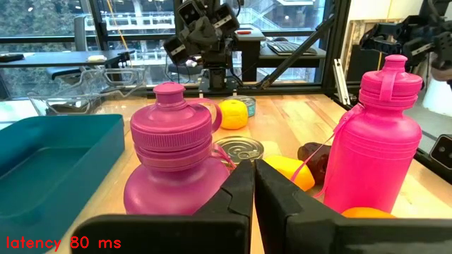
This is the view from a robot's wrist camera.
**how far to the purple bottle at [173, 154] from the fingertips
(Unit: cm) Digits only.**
4.1

